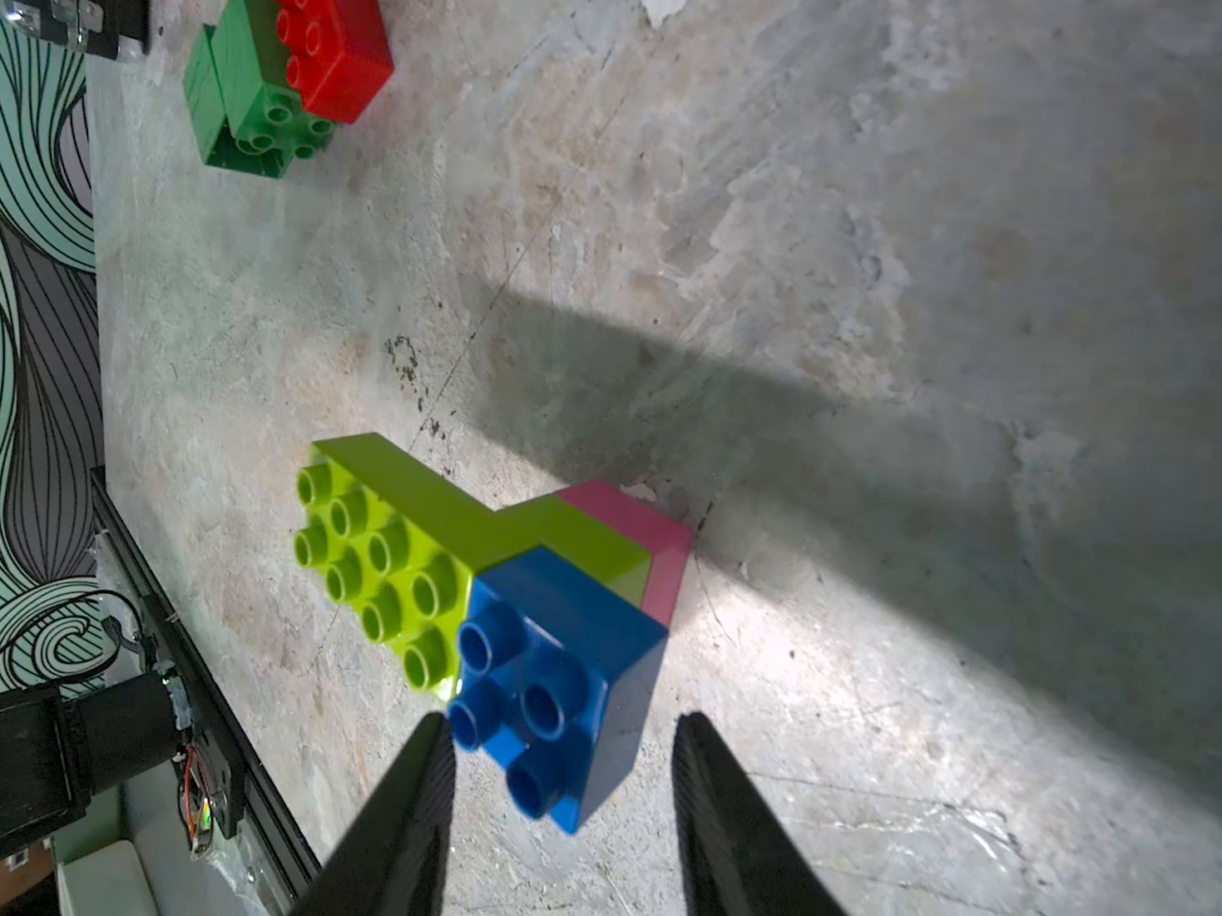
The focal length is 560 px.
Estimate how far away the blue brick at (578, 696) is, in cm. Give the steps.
Real span: about 3.1 cm
Opposite edges: (462, 660), (645, 718)
Apparent span = sqrt((645 - 462)^2 + (718 - 660)^2) = 192 px
Distance from the camera = focal length * real span / apparent span = 560 * 3.1 / 192 = 9.0 cm
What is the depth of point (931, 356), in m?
0.102
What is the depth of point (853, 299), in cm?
11.0
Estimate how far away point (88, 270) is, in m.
0.525
